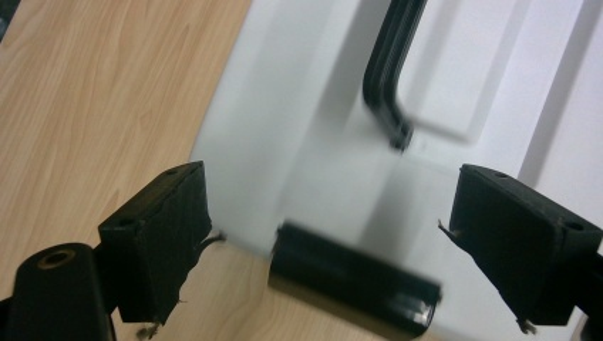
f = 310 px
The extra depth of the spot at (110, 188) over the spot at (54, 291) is 10 in.
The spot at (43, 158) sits 12 in from the camera.
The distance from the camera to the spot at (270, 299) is 11 in.
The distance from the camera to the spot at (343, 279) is 5 in.
